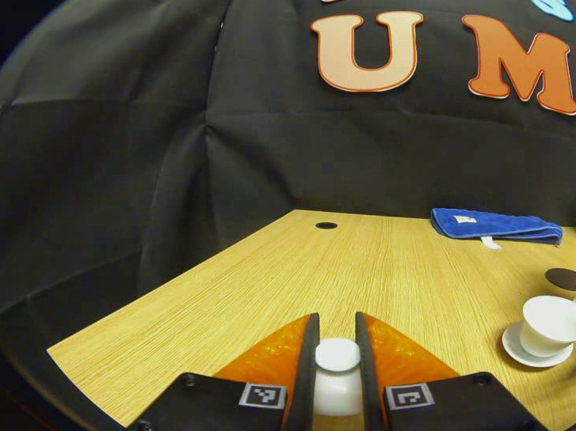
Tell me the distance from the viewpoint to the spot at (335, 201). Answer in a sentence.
In this image, the depth of the spot at (335, 201) is roughly 31.3in.

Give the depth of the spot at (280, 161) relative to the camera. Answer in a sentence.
The distance from the camera to the spot at (280, 161) is 30.9in.

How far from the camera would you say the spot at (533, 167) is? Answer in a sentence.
The range from the camera to the spot at (533, 167) is 18.1in.

